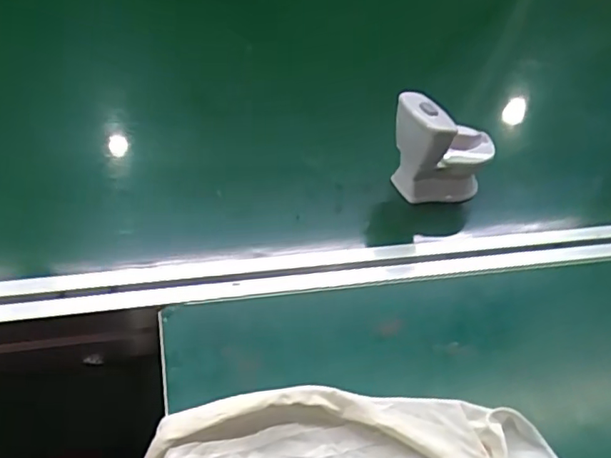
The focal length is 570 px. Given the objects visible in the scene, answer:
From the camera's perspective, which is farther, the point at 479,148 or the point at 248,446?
the point at 479,148

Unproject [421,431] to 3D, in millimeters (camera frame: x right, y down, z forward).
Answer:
(75, 131, 370)

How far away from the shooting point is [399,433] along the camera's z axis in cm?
36.5

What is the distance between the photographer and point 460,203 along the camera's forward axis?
0.57m

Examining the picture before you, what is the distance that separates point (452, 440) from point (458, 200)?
262 mm

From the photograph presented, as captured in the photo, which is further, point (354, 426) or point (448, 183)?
point (448, 183)

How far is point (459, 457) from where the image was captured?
362mm

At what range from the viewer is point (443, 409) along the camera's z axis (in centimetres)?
38.5

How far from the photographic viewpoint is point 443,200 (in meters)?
0.56

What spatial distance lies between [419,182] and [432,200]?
0.03m

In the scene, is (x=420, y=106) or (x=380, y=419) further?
(x=420, y=106)

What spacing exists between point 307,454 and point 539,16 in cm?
123.5

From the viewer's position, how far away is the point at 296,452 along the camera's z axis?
355 mm

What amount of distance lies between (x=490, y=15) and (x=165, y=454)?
3.625 feet

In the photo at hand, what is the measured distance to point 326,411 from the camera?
0.37 m

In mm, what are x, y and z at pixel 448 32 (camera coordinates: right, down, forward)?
(289, -397, 1154)

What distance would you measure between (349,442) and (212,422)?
0.288ft

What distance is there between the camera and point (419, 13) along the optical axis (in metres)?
1.10

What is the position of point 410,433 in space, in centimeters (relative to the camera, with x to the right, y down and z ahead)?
(6.7, 13.1, 36.6)

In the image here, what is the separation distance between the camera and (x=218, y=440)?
355 mm
